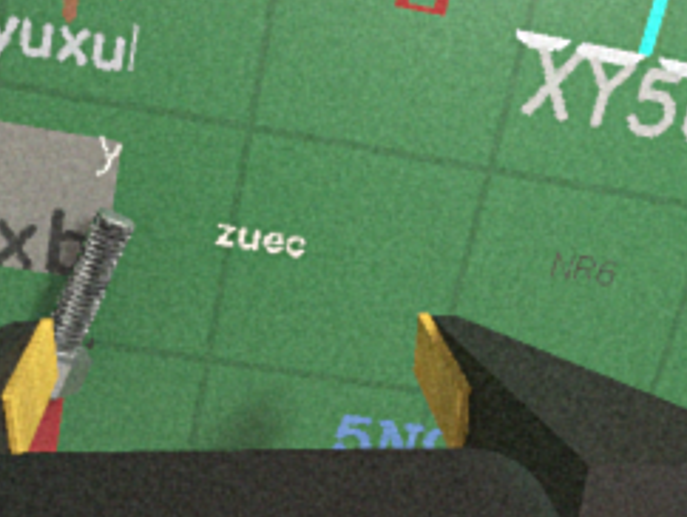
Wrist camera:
Point (617, 330) sits 8 inches from the camera.
The bolt @ (86, 296) sits 7 inches from the camera.
Point (75, 268) sits 7 inches from the camera.
